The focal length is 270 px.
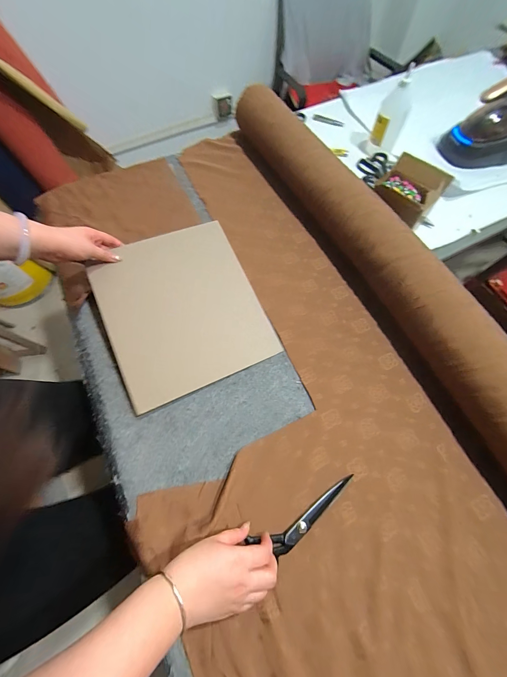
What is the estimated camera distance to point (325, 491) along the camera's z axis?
0.45 m

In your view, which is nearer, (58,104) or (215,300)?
(215,300)

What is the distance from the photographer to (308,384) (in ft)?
1.74

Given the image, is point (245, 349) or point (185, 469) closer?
point (185, 469)

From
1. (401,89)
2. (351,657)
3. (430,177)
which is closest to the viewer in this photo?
(351,657)

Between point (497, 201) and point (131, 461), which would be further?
point (497, 201)

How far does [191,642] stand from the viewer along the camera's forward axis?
381 mm

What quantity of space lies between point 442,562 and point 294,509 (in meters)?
0.23

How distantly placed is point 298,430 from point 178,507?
239mm

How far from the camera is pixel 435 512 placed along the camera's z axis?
0.44 meters

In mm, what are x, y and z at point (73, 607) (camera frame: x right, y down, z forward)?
(-312, 464, 470)

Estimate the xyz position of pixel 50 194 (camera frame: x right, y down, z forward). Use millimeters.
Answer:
(-550, -389, 737)

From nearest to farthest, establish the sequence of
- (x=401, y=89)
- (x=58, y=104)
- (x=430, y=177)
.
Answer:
(x=430, y=177) < (x=401, y=89) < (x=58, y=104)

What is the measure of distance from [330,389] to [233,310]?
0.26 m

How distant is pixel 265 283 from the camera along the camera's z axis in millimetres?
617

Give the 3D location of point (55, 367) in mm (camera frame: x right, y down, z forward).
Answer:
(-1004, 146, 1379)

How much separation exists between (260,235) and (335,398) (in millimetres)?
424

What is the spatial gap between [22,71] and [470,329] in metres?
1.50

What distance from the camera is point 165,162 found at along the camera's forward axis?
796 mm

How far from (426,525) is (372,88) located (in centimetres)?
131.0

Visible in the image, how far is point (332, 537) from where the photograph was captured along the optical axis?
434mm

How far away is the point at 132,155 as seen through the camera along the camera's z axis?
145.2cm

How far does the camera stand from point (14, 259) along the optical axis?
44.9cm
